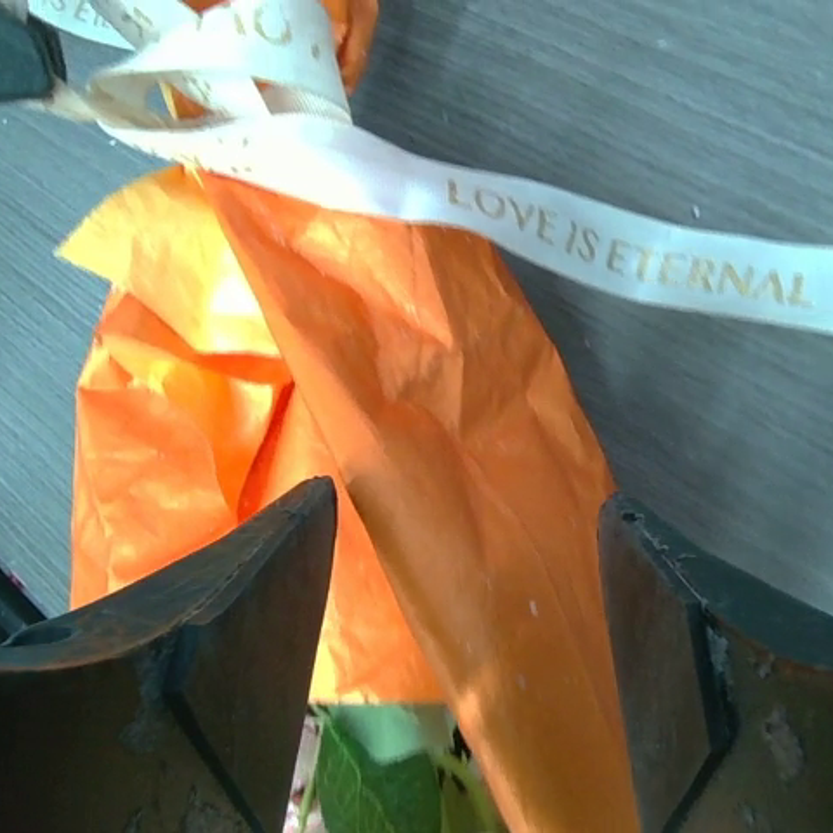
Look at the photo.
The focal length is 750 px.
### In the camera view, which horizontal direction from the gripper is the orange paper at pixel 323,346 in?
left

### moving the gripper 0.8 in forward: do the fingertips end up short of the orange paper at pixel 323,346?
yes

